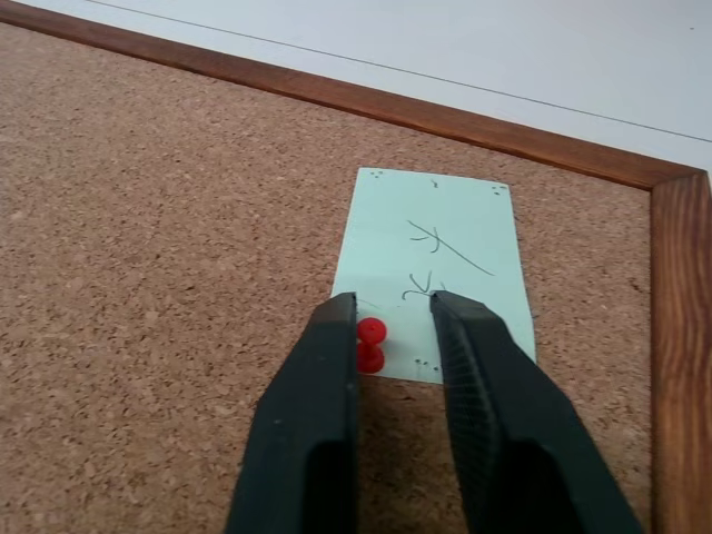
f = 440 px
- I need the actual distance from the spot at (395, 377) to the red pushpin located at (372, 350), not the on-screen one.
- 0.8 cm
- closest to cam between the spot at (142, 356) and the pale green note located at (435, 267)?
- the spot at (142, 356)
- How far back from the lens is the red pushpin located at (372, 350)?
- 10.0 cm
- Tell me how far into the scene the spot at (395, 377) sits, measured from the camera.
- 10.1 cm
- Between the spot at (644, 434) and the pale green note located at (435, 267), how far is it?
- 6.1 cm
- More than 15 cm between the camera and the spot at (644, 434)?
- no
